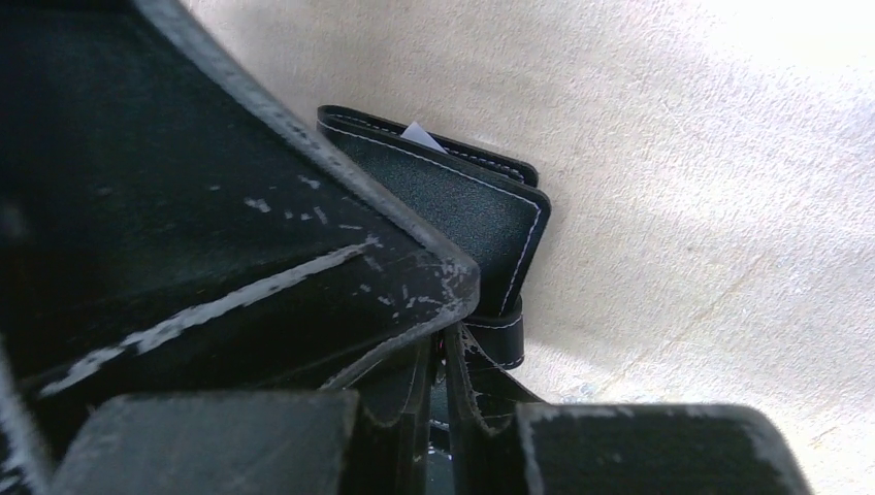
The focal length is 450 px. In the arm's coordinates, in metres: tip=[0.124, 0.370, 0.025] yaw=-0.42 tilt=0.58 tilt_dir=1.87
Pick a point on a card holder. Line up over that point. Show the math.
Card holder: pixel (468, 188)
Where the gripper would land: (459, 308)
Gap right in the image ≈ 0.007 m
Gap up in the image ≈ 0.049 m
Image right, in the arm's axes = (cos(yaw), sin(yaw)) = (cos(-0.42), sin(-0.42)) = (0.913, -0.408)
Image up, in the arm's axes = (-sin(yaw), cos(yaw)) = (0.408, 0.913)
Move = gap right · image right + gap up · image up = 0.007 · (0.913, -0.408) + 0.049 · (0.408, 0.913) = (0.026, 0.042) m
Goal = tip + move = (0.124, 0.370) + (0.026, 0.042) = (0.150, 0.412) m
Distance to move = √(0.026² + 0.042²) = 0.049 m
Lined up before the move (within 0.02 m)? 0.049 ≥ 0.02, so no
